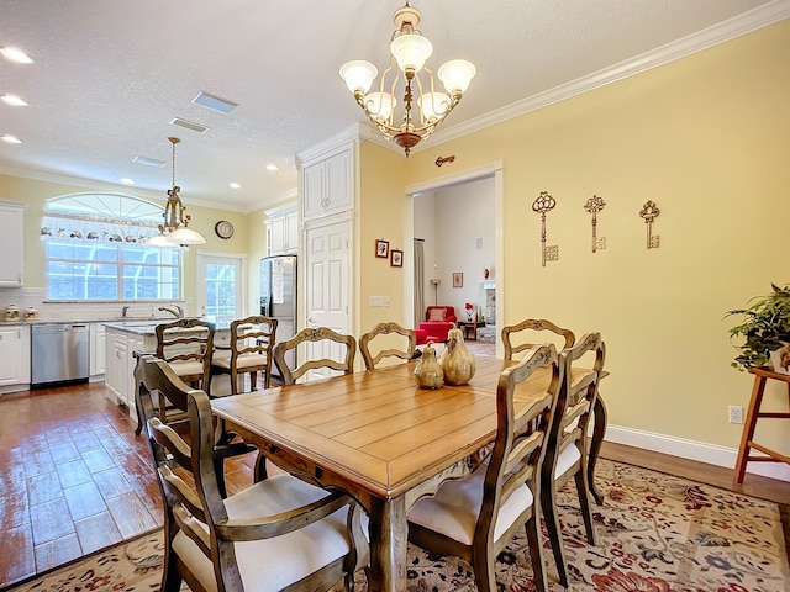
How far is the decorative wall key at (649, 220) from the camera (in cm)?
289.3
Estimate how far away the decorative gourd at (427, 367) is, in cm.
182.1
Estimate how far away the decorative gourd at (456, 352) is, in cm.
189.3
